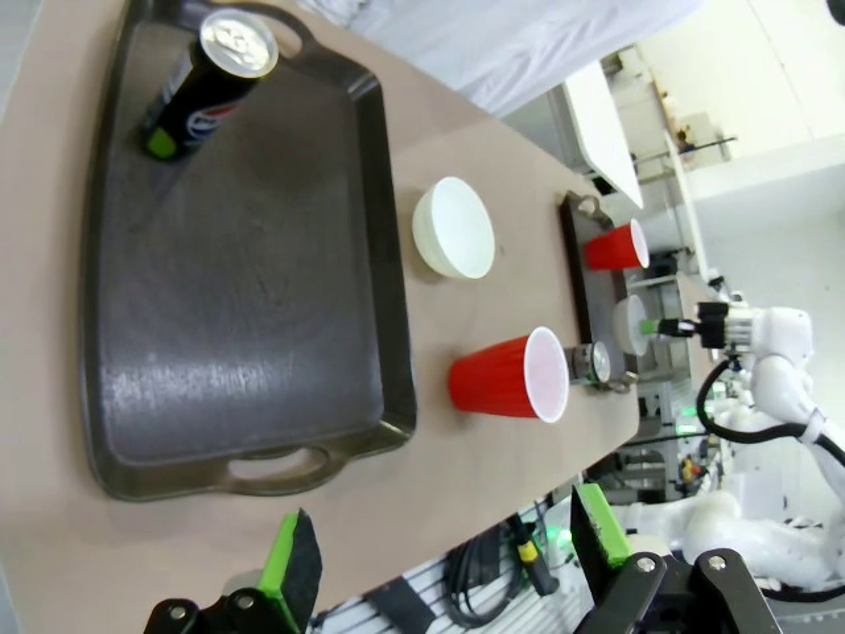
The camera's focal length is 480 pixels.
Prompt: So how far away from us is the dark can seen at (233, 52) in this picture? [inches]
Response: Approximately 8.7 in.

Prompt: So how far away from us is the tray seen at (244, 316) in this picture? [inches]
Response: Approximately 13.3 in.

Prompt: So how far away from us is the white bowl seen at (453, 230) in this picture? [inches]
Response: Approximately 19.3 in.

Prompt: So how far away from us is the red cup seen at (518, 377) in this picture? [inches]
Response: Approximately 17.8 in.

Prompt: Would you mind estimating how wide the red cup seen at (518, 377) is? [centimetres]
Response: I'd say 7.7 cm.

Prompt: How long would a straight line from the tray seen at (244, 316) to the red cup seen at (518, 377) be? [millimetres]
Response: 256 mm or so.

